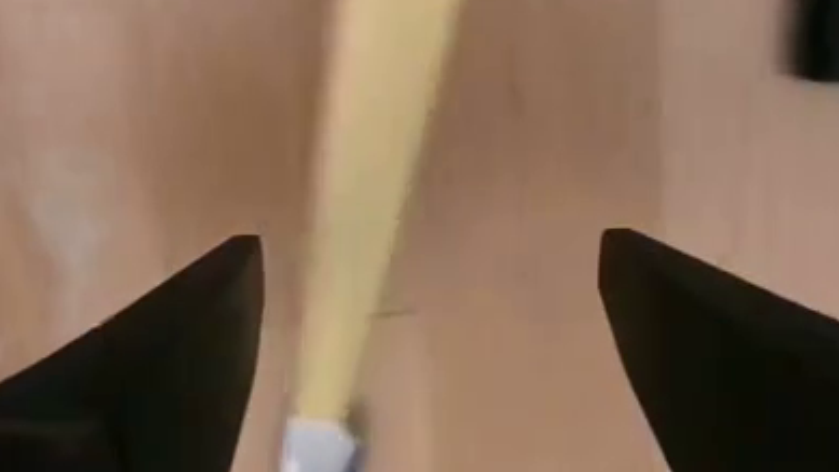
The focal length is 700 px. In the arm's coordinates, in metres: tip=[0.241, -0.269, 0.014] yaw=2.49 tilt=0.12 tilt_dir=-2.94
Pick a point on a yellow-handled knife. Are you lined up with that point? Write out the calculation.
Yellow-handled knife: at (378, 104)
Going straight down, the gripper lands at: (409, 212)
Offset right in the image ≈ -0.007 m
Offset up in the image ≈ 0.020 m
Image right, in the arm's axes = (cos(yaw), sin(yaw)) = (cos(2.49), sin(2.49)) = (-0.795, 0.606)
Image up, in the arm's axes = (-sin(yaw), cos(yaw)) = (-0.606, -0.795)
Move = offset right · image right + offset up · image up = -0.007 · (-0.795, 0.606) + 0.020 · (-0.606, -0.795) = (-0.007, -0.020) m
New position = tip + move = (0.241, -0.269) + (-0.007, -0.020) = (0.234, -0.289) m
Distance to move = √((-0.007)² + (-0.020)²) = 0.021 m
Lined up (within 0.02 m)? 0.021 ≥ 0.02, so no
